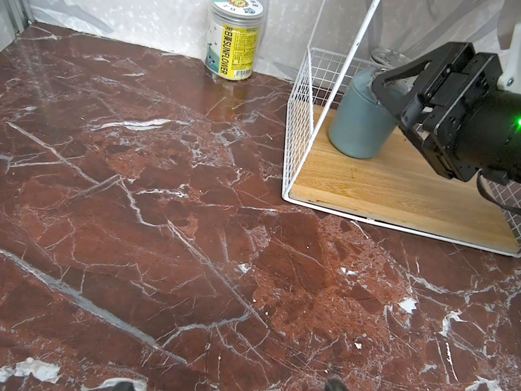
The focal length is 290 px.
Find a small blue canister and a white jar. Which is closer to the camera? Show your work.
Small blue canister: at (364, 124), depth ≈ 35.7 cm
White jar: at (236, 11), depth ≈ 39.7 cm
Depths: 35.7 < 39.7
Closer to the camera: small blue canister
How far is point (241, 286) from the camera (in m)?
0.274
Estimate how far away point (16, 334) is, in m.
0.220
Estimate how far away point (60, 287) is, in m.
0.245
